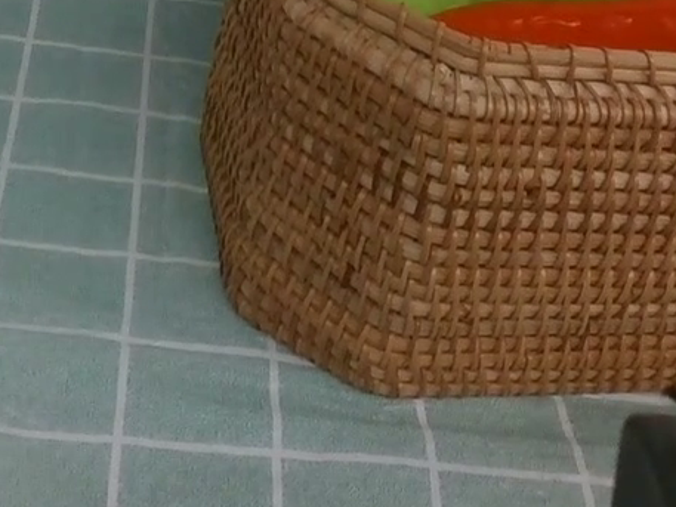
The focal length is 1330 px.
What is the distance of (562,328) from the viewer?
16.60 inches

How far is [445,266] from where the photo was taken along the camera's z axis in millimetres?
392

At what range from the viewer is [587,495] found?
0.426m

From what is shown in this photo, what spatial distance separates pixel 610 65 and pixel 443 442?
0.132 meters

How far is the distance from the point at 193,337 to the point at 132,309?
0.023 m

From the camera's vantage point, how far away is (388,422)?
0.429m

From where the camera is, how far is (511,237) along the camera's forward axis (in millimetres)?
389

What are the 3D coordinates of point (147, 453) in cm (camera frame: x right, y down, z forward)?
(-5.6, 5.9, 39.6)

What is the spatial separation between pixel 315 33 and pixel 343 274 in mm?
76

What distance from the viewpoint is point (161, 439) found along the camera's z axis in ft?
1.316

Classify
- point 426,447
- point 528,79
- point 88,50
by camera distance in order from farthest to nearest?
1. point 88,50
2. point 426,447
3. point 528,79

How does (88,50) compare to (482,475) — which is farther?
(88,50)

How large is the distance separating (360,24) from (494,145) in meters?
0.050

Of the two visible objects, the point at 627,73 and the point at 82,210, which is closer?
the point at 627,73

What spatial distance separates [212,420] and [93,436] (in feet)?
0.122

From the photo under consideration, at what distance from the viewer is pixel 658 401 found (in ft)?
1.517

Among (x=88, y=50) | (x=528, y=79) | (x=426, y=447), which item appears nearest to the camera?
(x=528, y=79)

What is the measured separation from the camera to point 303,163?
1.289ft

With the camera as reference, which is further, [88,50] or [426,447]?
[88,50]

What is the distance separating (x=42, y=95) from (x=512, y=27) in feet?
0.597

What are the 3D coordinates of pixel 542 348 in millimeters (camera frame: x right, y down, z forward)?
(64, 29, 426)

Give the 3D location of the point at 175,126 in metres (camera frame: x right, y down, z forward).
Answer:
(-0.064, -0.050, 0.517)

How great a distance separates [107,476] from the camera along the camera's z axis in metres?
0.386
